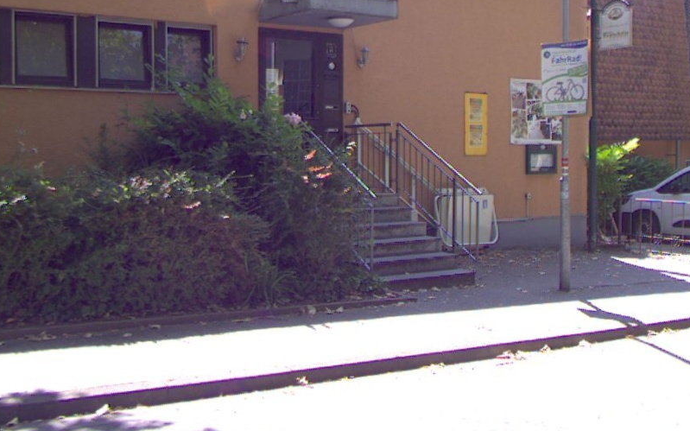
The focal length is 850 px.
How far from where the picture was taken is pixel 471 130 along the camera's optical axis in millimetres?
14480

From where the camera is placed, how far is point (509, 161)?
15.1m

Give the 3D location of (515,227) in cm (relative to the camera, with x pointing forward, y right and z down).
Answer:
(1529, 294, 19)

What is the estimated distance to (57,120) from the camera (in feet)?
33.6

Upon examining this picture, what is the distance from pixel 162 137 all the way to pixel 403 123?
4.85 meters

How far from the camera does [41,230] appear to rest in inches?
282

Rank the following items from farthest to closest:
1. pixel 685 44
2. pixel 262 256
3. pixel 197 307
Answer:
1. pixel 685 44
2. pixel 262 256
3. pixel 197 307

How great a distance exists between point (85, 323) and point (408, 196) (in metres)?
5.72

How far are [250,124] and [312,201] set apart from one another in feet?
5.37

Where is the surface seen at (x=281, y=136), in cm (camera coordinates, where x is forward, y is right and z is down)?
(906, -69, -81)

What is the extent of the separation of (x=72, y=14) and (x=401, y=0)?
5359 millimetres

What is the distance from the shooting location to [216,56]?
11.5m

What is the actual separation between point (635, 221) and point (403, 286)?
1116 centimetres

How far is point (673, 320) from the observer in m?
9.30

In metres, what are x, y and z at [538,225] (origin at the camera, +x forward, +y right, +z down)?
(15.62, 3.41, 0.17)

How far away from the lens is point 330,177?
9.16 metres

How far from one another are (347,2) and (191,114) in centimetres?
264

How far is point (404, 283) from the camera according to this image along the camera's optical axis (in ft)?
33.6

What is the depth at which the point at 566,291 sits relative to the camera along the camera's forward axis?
10.5 m

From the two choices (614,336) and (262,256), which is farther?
(262,256)

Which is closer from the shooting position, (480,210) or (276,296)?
(276,296)

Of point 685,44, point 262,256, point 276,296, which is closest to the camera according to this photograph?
point 276,296

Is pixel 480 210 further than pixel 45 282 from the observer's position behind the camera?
Yes
